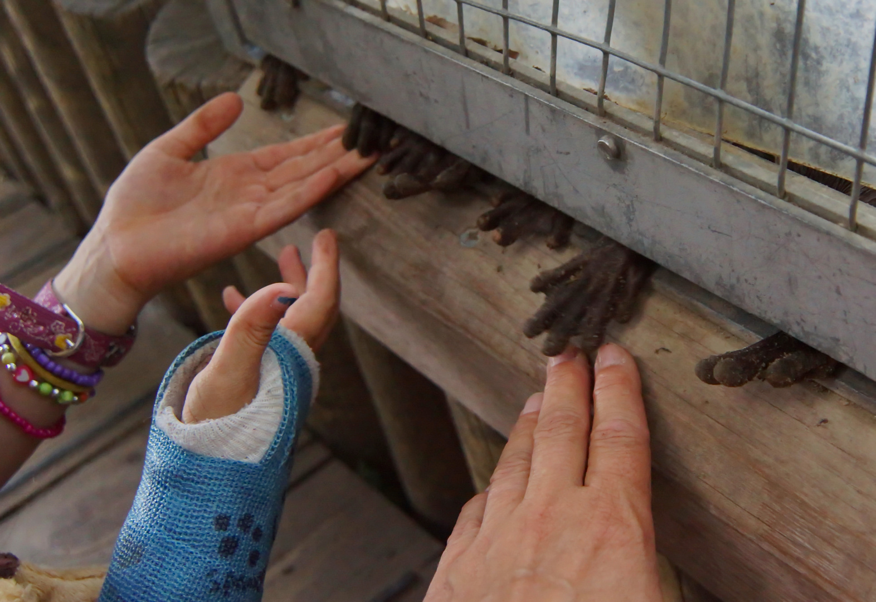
Prompt: Give me the range from the camera to the purple beaded bracelet at 63,369. (in cm) Answer in JSON.
Response: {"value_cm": 71}

